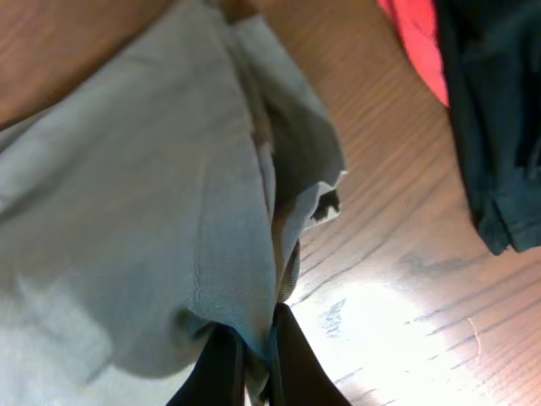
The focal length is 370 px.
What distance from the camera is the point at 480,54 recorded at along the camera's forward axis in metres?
0.210

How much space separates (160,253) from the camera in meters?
0.221

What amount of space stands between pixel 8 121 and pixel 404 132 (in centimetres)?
25.5

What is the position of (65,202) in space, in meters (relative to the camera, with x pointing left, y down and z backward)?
(0.127, 0.000, -0.221)

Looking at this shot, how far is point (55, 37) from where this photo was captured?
0.219 metres

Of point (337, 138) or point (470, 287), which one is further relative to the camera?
point (470, 287)

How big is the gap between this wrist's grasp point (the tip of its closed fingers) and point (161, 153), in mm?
154

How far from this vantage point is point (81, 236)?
22.1 cm

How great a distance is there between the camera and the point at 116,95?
0.216 metres

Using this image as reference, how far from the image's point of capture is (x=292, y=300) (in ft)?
0.845

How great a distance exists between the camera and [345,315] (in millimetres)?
261

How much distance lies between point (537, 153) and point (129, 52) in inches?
9.79

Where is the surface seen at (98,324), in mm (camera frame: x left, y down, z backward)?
(110, 77, -228)

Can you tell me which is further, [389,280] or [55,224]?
[389,280]

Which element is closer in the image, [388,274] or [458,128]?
[458,128]

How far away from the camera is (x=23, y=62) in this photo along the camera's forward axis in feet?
0.727

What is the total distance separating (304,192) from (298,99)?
55 millimetres

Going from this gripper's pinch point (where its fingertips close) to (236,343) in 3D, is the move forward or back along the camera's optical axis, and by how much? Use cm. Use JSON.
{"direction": "back", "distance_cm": 2.1}

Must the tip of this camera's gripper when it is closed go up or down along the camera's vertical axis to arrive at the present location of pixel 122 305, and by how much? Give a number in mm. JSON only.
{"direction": "down", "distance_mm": 29}

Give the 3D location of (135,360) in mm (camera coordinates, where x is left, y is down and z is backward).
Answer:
(87, 101, -232)

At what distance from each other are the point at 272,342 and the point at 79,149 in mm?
195

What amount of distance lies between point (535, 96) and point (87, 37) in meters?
0.265

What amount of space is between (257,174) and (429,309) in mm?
158

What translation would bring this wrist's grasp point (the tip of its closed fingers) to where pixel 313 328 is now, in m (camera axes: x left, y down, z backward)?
(-0.035, 0.055, -0.168)

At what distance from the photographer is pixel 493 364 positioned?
10.66 inches
